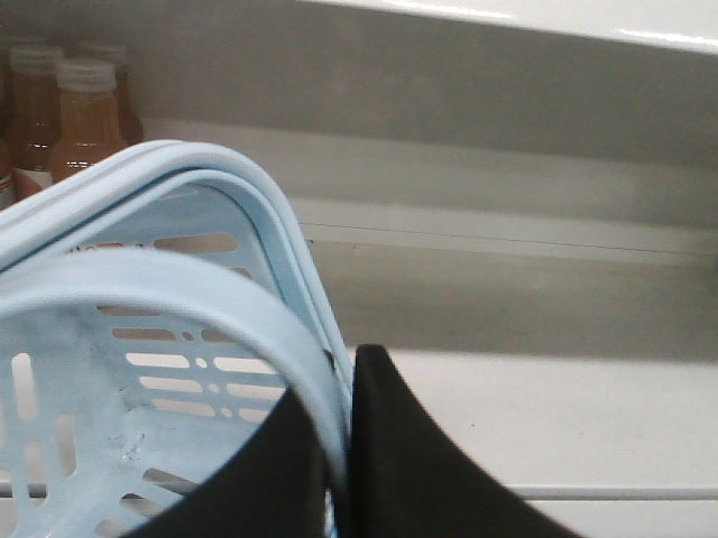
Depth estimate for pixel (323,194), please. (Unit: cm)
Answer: 62.5cm
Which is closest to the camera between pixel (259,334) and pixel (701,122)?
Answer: Pixel (259,334)
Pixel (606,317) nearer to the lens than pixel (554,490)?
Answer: No
